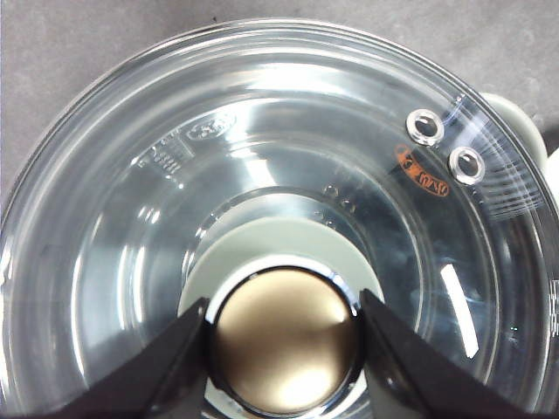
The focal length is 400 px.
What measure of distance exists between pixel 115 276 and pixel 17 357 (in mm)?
61

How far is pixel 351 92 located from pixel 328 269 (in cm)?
10.1

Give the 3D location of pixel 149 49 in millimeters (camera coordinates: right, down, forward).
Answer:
(-58, -66, 165)

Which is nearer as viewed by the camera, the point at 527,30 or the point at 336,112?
the point at 336,112

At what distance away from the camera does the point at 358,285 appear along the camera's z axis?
139 mm

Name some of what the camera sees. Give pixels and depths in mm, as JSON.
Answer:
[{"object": "metal knob", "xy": [283, 341], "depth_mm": 108}]

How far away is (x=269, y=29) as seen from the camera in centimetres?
17.1

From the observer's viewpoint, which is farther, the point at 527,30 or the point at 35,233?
the point at 527,30

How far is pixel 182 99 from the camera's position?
0.183m

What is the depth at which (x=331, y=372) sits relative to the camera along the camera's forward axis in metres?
0.107

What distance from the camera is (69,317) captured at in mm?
184

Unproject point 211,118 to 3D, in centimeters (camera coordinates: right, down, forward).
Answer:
(-3.9, -4.5, 19.6)

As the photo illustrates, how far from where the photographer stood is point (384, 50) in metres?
0.169

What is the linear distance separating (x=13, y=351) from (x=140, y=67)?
126mm

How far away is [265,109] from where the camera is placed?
0.195 meters

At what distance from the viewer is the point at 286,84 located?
0.606ft
